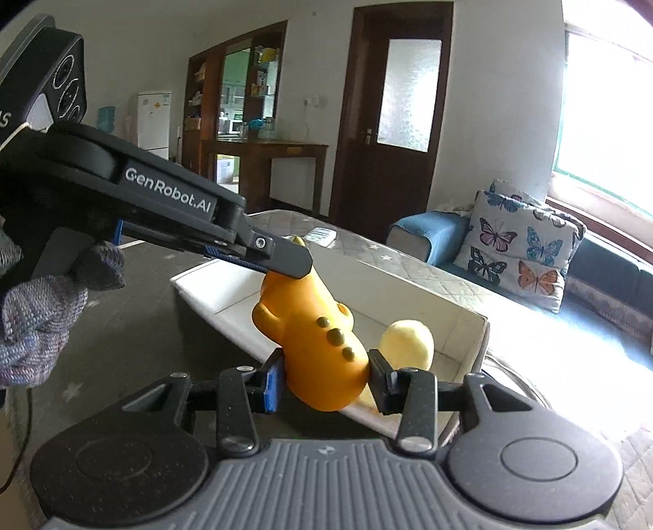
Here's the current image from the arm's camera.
[request] What's the distance from my viewpoint to the surface at (486, 186)?
(a) 162 cm
(b) 300 cm
(c) 1023 cm
(d) 554 cm
[reply] a
[request] how far away is the surface at (524, 315) from the camera in this shot
(a) 46 cm
(b) 25 cm
(c) 13 cm
[reply] a
[request] The surface at (275, 207) and the surface at (524, 315): distance?
(a) 403 cm
(b) 274 cm
[reply] b
[request] Estimate the real-world distance between the surface at (243, 232) and the surface at (396, 144).
(a) 1606 cm
(b) 247 cm
(c) 860 cm
(d) 460 cm
[reply] b
